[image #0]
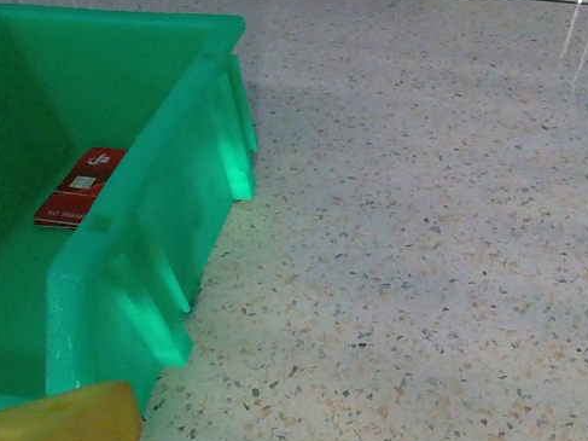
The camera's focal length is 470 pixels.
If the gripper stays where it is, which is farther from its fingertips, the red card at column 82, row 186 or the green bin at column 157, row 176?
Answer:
The red card
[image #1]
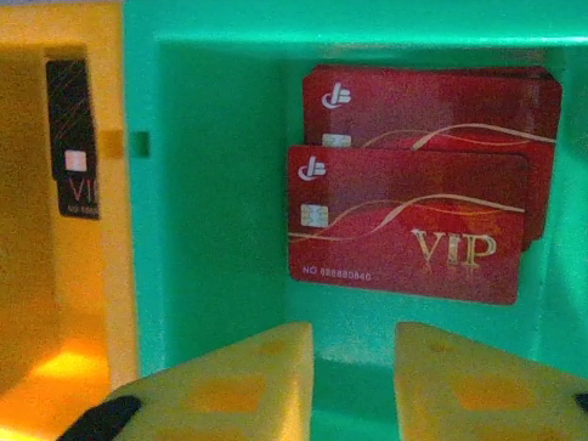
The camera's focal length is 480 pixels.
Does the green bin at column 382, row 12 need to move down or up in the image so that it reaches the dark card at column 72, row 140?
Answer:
Down
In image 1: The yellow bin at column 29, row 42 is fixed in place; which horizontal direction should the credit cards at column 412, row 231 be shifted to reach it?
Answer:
Left
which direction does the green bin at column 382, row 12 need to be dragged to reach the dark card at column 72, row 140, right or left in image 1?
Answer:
Left
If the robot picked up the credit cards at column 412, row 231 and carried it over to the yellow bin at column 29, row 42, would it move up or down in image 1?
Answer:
Up
